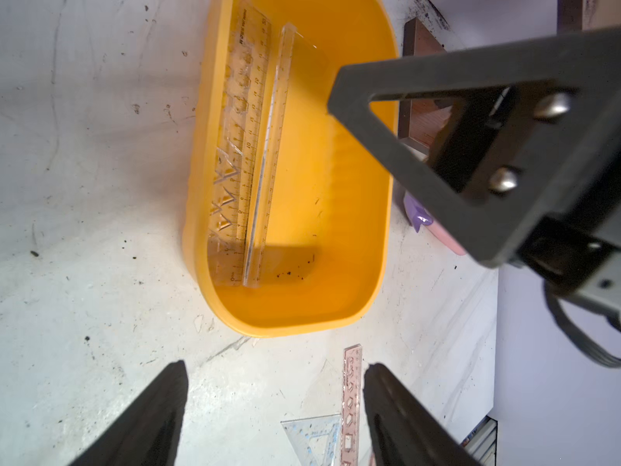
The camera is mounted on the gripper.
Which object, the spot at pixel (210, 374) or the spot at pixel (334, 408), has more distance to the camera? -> The spot at pixel (334, 408)
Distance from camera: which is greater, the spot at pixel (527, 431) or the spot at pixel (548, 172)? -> The spot at pixel (527, 431)
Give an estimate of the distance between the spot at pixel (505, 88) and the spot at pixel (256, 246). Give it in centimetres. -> 17.2 cm
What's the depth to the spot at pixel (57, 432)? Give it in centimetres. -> 13.1 cm
